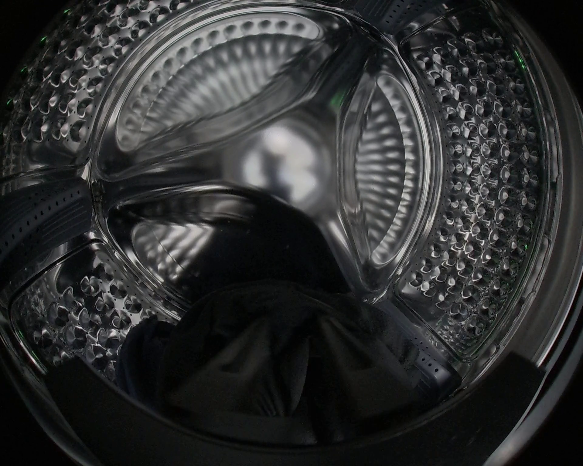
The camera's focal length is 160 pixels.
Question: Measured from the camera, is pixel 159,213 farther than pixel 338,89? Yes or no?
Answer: yes

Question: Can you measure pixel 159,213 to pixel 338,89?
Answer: 230 mm

